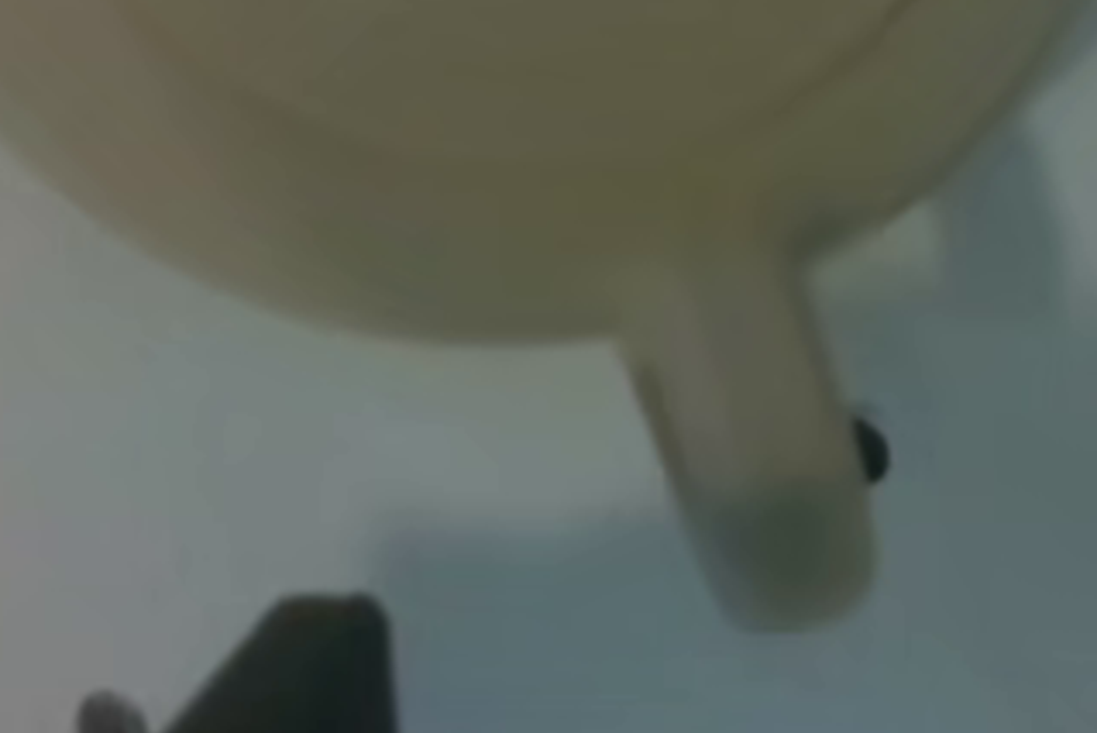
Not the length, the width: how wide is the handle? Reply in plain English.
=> A grasp on the handle requires a jaw opening of about 1.2 centimeters.
